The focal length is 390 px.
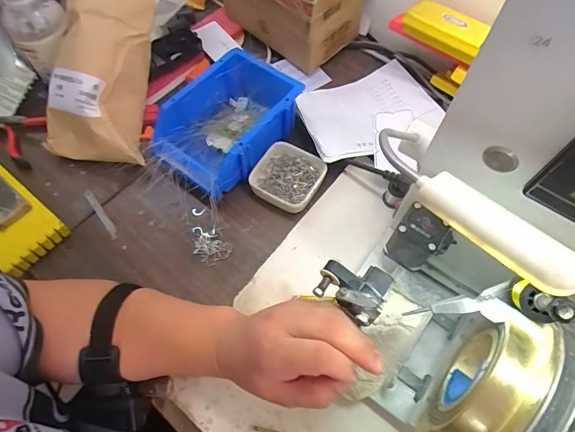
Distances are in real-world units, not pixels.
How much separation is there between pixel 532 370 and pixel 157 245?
399 mm

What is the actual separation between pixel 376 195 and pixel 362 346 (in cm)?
26.5

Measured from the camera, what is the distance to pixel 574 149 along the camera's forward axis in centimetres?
20.8

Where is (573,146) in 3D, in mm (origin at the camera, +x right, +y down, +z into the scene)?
(154, -37, 208)

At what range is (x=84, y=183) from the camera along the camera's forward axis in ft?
1.71

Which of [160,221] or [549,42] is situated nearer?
[549,42]

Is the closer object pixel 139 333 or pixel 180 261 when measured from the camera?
pixel 139 333

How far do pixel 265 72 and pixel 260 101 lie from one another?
52 mm

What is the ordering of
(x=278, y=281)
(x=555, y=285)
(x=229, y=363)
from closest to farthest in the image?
(x=555, y=285), (x=229, y=363), (x=278, y=281)

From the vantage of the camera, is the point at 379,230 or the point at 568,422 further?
the point at 379,230

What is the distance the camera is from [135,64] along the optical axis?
0.50m

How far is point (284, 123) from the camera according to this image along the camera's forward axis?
1.649 ft

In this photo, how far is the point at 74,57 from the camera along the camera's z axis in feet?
1.63

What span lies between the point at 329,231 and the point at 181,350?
0.22 meters

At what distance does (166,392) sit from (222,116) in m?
0.36

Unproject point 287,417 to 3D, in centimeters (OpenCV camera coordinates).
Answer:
(0.0, 20.3, 39.0)

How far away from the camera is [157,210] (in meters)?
0.50

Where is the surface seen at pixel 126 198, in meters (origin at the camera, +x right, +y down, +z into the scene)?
(-0.211, -0.023, 0.506)

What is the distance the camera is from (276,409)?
1.294ft

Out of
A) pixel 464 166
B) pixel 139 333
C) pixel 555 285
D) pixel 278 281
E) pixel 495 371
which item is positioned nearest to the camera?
pixel 555 285

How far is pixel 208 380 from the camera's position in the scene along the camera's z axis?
1.336ft

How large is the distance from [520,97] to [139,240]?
1.382 feet

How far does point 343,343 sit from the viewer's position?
28.4cm
